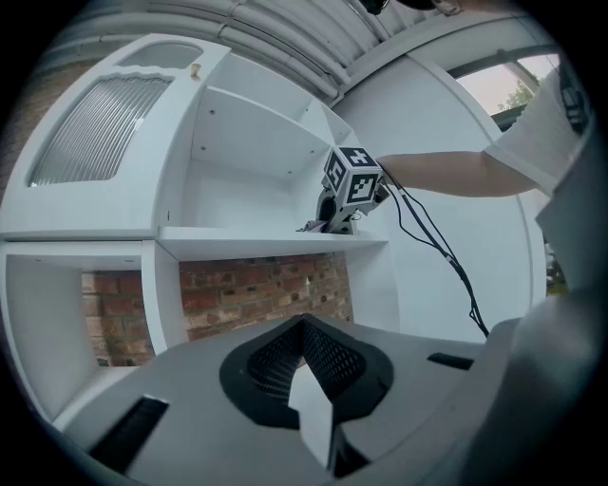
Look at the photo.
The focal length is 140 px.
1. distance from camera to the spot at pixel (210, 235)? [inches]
Roughly 6.2 inches.
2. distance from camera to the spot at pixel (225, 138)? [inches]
Roughly 12.4 inches.
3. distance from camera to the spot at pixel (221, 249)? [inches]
Roughly 9.0 inches.
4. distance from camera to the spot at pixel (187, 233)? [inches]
Roughly 5.5 inches.
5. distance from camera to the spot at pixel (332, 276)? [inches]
Roughly 30.6 inches.
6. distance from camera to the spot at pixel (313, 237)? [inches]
Roughly 10.6 inches.
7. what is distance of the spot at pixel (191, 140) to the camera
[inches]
Looks like 11.0 inches.
